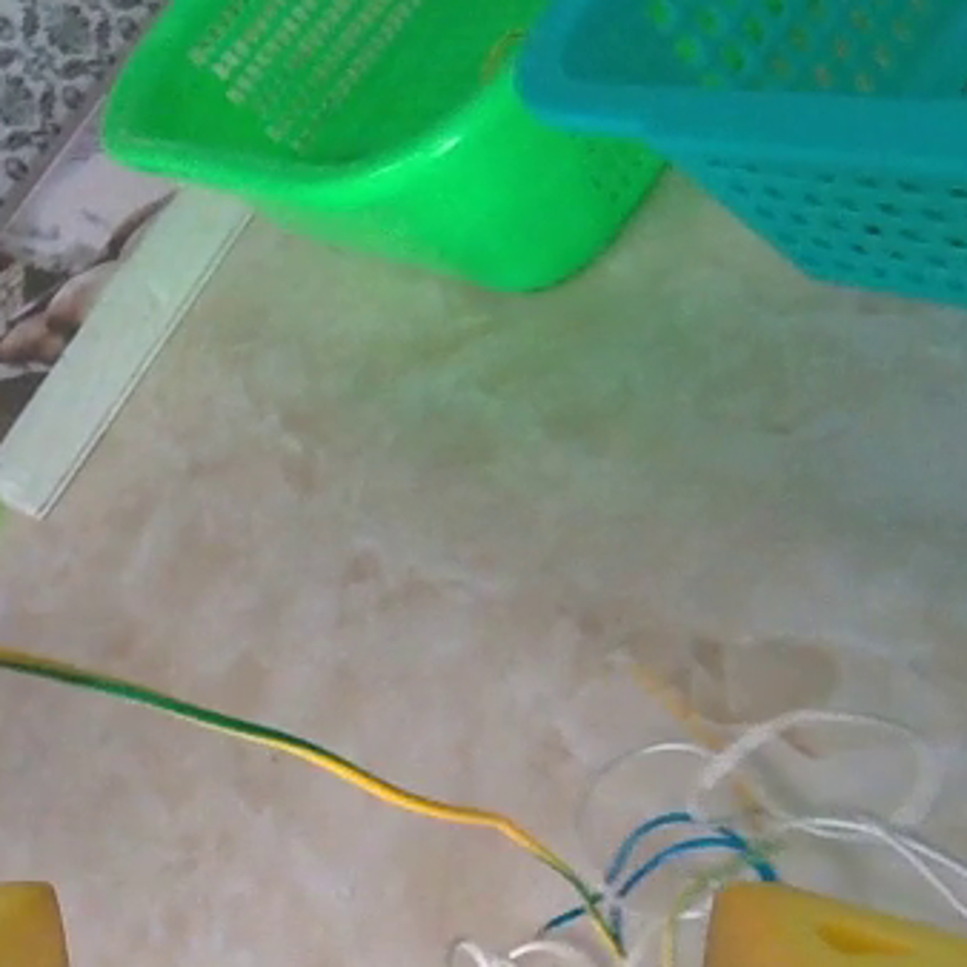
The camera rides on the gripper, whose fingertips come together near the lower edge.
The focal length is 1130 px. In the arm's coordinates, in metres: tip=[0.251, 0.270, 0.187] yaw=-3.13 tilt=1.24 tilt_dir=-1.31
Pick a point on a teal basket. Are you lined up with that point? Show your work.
Teal basket: at (776, 18)
Going straight down, the gripper lands: below the image
Error right in the image ≈ 0.061 m
Error up in the image ≈ 0.277 m
Image right, in the arm's axes = (cos(yaw), sin(yaw)) = (cos(-3.13), sin(-3.13)) = (-1.000, -0.012)
Image up, in the arm's axes = (-sin(yaw), cos(yaw)) = (0.012, -1.000)
Move = error right × image right + error up × image up = 0.061 × (-1.000, -0.012) + 0.277 × (0.012, -1.000) = (-0.058, -0.278) m
Target = tip + move = (0.251, 0.270) + (-0.058, -0.278) = (0.193, -0.008) m
Distance to move = √((-0.058)² + (-0.278)²) = 0.284 m
Lined up (within 0.02 m)? 0.284 ≥ 0.02, so no
